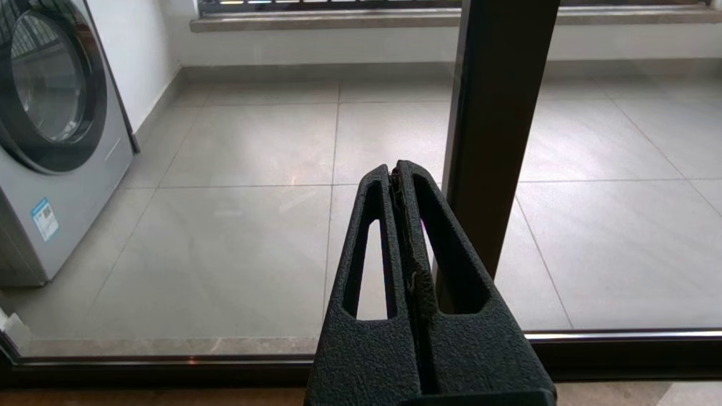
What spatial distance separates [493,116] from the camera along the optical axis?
629 millimetres

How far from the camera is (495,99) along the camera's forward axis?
0.614 metres

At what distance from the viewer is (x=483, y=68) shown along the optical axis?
0.585m

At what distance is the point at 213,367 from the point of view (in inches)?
40.21

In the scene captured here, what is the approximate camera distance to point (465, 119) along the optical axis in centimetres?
63.1
